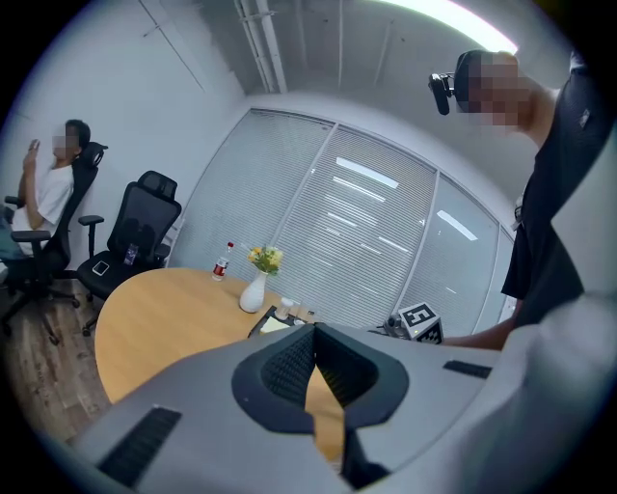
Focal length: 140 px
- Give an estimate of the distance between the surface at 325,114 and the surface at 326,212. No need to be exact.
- 114 cm
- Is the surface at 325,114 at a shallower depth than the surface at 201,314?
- No
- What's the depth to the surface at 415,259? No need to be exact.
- 102 cm
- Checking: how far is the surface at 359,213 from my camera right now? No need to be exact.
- 110 cm
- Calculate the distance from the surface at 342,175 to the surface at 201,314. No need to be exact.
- 129 cm
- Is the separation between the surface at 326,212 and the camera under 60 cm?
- No
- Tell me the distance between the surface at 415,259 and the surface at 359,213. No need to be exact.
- 59 cm
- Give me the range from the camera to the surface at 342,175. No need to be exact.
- 114 cm
